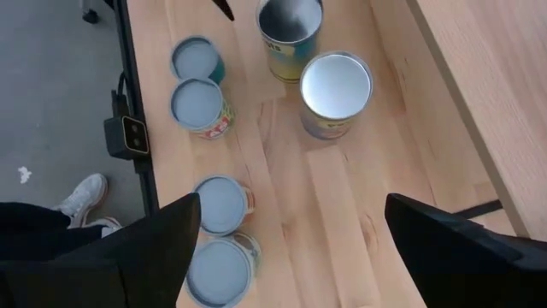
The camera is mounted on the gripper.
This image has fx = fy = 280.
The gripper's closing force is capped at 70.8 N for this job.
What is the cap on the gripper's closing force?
70.8 N
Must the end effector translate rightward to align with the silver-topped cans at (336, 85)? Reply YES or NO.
YES
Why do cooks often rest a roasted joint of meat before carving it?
Resting lets the juices settle back through the meat, so less runs out when it is cut.
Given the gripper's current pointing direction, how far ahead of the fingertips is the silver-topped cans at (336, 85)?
0.173 m
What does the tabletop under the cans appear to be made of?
Light-coloured wood
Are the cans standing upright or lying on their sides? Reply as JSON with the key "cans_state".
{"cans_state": "upright"}
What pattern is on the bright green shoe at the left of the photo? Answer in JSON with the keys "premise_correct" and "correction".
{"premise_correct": false, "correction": "The shoe is white, not bright green."}
